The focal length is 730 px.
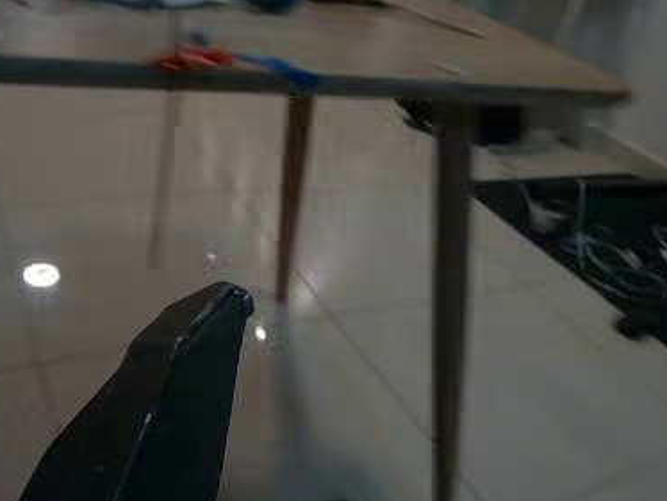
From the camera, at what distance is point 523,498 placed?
1.192 metres

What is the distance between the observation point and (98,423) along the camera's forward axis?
79mm

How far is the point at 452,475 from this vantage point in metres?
0.988

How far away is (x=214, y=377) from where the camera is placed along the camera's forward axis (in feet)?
0.310

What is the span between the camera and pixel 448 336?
896 millimetres

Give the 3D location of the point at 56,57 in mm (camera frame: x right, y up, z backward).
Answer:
(-187, 132, -510)

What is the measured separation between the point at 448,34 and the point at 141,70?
42.0cm

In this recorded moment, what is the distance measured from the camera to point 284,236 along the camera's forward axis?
1393 millimetres

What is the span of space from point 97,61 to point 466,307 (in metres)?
0.530

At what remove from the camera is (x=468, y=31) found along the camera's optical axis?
2.839ft

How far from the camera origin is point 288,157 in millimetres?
1266

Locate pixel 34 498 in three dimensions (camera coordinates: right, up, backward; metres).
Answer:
(-0.027, -0.023, -0.072)

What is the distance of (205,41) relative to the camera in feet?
2.003

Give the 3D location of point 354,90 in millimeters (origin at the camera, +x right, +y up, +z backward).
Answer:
(18, 135, -607)
